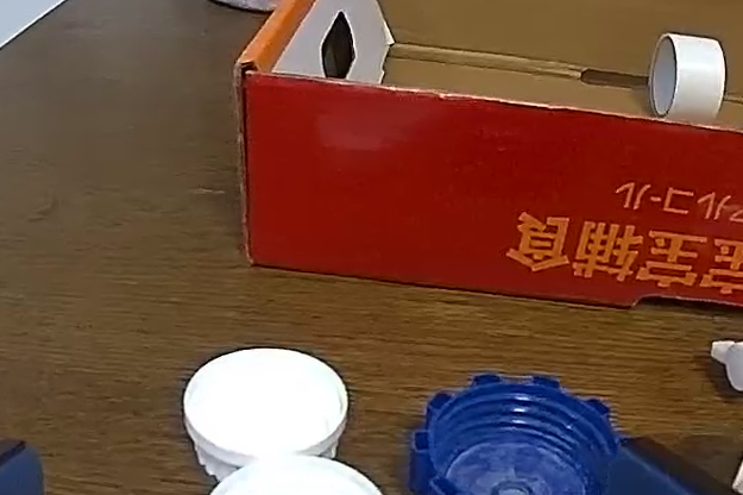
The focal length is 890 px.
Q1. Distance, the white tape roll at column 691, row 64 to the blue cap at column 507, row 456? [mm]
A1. 267 mm.

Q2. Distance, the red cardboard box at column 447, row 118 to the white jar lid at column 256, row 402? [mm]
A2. 101 mm.

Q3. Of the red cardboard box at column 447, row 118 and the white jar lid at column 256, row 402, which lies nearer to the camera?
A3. The white jar lid.

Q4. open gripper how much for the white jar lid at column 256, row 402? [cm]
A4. 4.1 cm.

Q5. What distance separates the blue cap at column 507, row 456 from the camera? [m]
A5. 0.209 m.

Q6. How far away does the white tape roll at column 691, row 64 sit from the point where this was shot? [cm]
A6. 39.8 cm.

